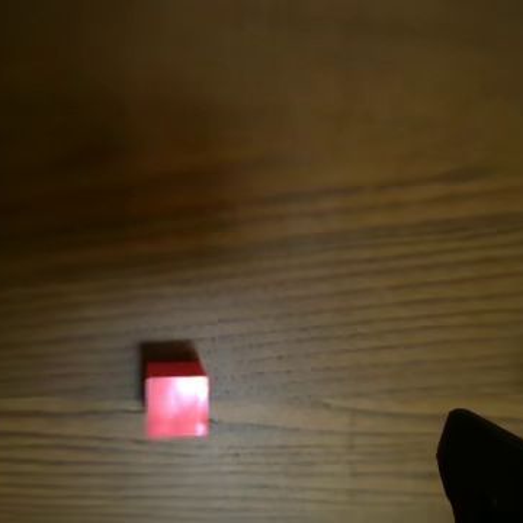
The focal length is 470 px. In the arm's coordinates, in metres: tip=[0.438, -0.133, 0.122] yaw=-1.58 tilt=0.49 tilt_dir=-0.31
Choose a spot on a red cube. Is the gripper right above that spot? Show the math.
Red cube: at (177, 379)
Going straight down, the gripper lands at: (169, 336)
Gap right in the picture ≈ 0.002 m
Gap up in the picture ≈ -0.015 m
Picture right, in the arm's axes = (cos(yaw), sin(yaw)) = (cos(-1.58), sin(-1.58)) = (-0.009, -1.000)
Picture up, in the arm's axes = (-sin(yaw), cos(yaw)) = (1.000, -0.009)
Move = gap right × picture right + gap up × picture up = 0.002 × (-0.009, -1.000) + (-0.015) × (1.000, -0.009) = (-0.015, -0.002) m
Target = tip + move = (0.438, -0.133) + (-0.015, -0.002) = (0.423, -0.135) m
Distance to move = √((-0.015)² + (-0.002)²) = 0.015 m
Lined up (within 0.02 m)? 0.015 < 0.02, so yes
